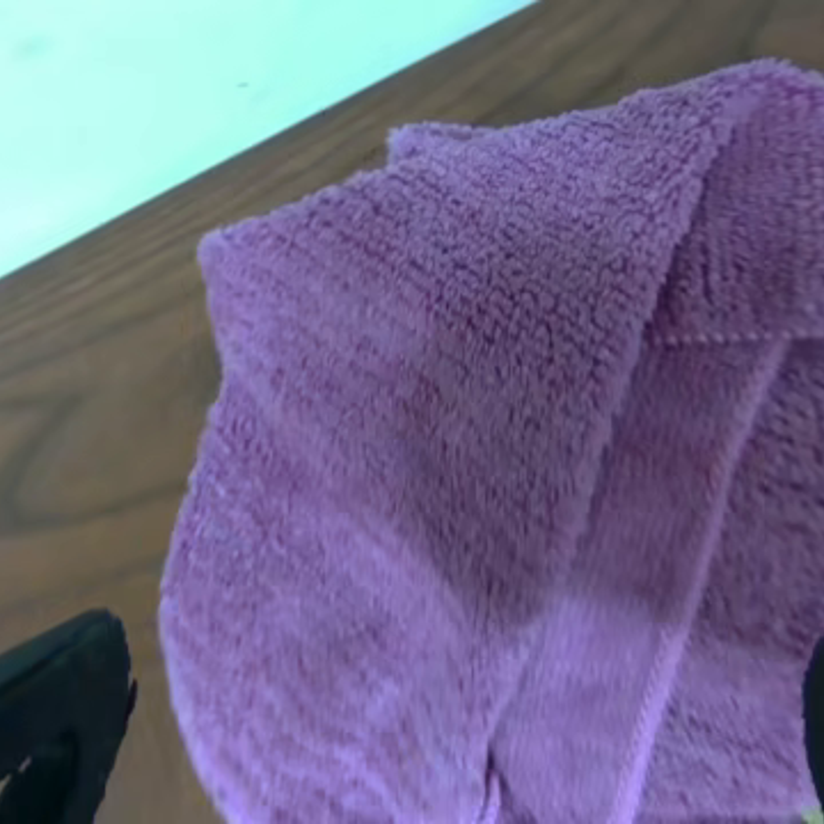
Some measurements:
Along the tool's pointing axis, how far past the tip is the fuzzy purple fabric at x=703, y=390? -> Roughly 5.1 cm ahead of the tips.
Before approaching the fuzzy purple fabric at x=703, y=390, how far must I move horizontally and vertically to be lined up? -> Jog 4.3 cm right and 1.9 cm up.
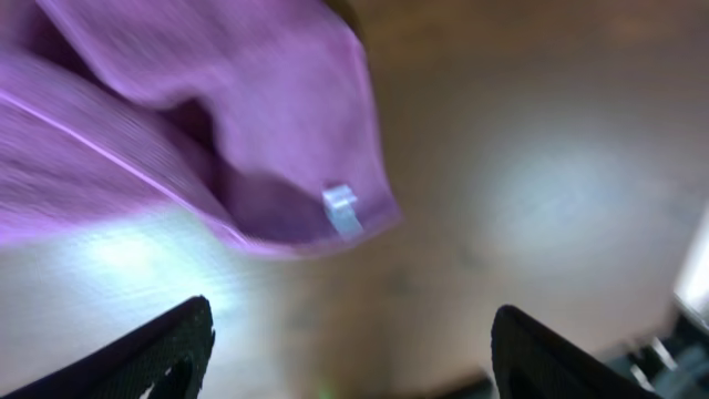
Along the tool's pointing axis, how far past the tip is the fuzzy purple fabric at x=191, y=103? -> Roughly 14.1 cm ahead of the tips.
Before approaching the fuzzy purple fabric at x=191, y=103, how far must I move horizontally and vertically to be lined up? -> Jog 9.5 cm left and 3.4 cm up.
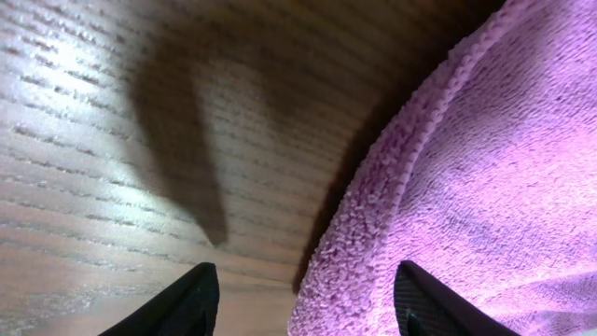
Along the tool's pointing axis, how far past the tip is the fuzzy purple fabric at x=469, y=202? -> Roughly 2.8 cm ahead of the tips.
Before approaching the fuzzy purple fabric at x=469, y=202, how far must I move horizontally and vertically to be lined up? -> Jog 6.5 cm right and 1.0 cm up.
